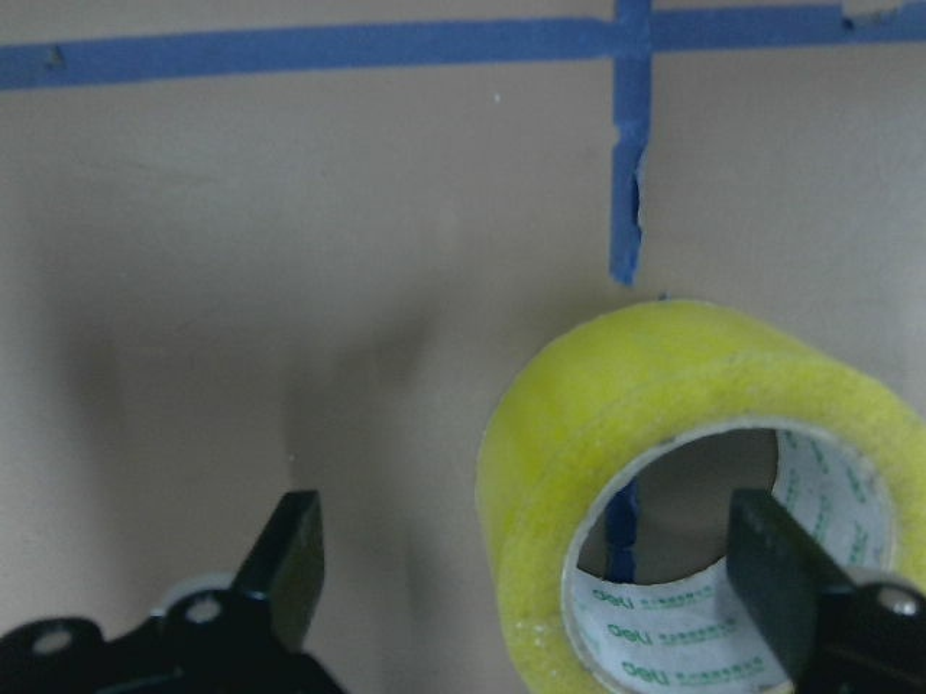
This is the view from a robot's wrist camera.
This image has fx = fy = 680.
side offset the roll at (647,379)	right 0.028 meters
